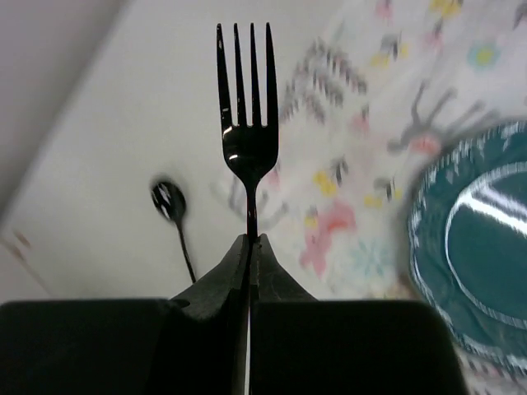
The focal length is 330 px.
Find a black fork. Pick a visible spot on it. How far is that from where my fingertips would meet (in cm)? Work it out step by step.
Where the fingertips would meet: pixel (253, 242), depth: about 14.9 cm
Black fork: pixel (249, 144), depth: about 13.4 cm
Ahead = object depth - fingertip depth = 13.4 - 14.9 = -1.5 cm
Right of the fingertips: about -0.1 cm
Down from the fingertips: about -4.2 cm
Total distance = sqrt(ahead^2 + right^2 + down^2) = sqrt((-1.5)^2 + (-0.1)^2 + (-4.2)^2) = 4.5 cm
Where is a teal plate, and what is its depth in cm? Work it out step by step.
Location: (467, 221)
Edges: (467, 140), (467, 350)
Apparent size = 350 - 140 = 210 px
True size: about 18.1 cm
Depth = focal length * true size / apparent size = 330 * 18.1 / 210 = 28.4 cm
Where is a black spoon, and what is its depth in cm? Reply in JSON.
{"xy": [167, 195], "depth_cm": 35.0}
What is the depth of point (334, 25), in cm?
32.5
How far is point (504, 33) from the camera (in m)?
0.282
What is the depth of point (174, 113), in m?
0.373
